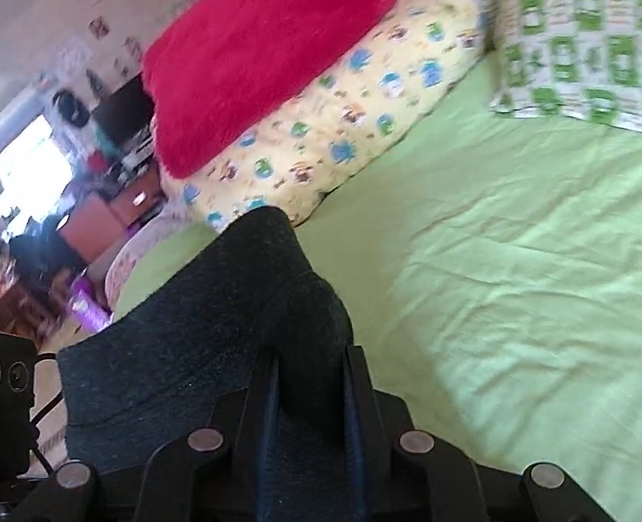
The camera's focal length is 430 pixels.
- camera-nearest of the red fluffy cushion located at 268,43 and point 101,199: the red fluffy cushion located at 268,43
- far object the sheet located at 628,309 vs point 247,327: the sheet located at 628,309
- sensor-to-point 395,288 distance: 38.1 centimeters
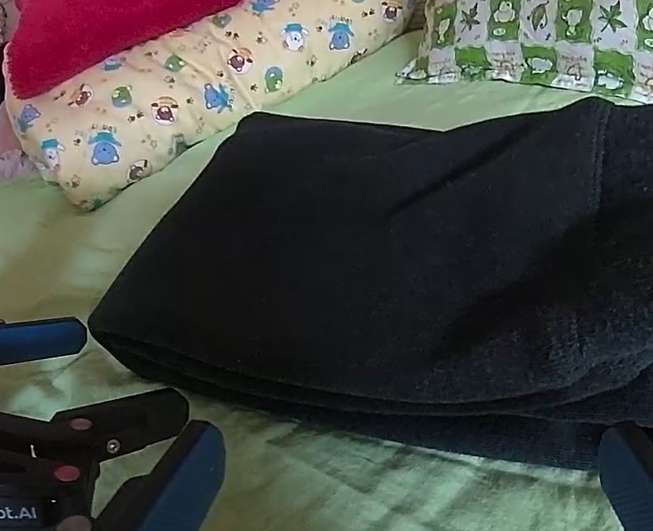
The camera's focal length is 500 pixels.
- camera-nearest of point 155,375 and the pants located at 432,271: the pants located at 432,271
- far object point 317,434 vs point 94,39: point 94,39
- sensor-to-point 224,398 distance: 20.5 centimeters
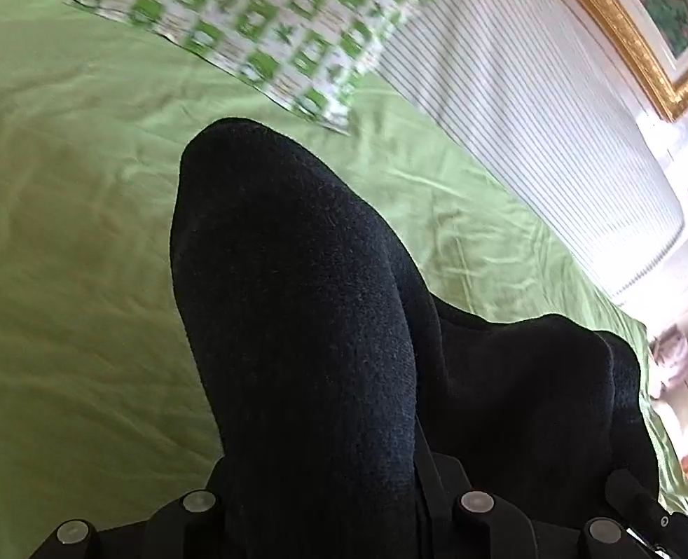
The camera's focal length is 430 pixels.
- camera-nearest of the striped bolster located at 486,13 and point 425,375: point 425,375
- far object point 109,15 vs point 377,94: point 377,94
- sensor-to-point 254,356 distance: 8.2 centimeters
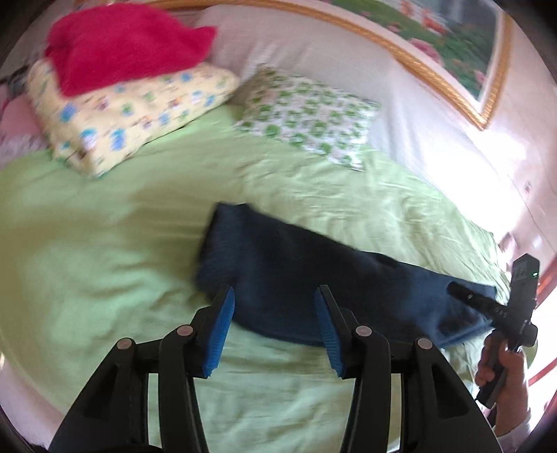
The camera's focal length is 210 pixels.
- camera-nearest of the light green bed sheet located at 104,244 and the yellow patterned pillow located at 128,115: the light green bed sheet
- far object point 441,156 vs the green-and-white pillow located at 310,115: point 441,156
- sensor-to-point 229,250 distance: 18.8 centimeters
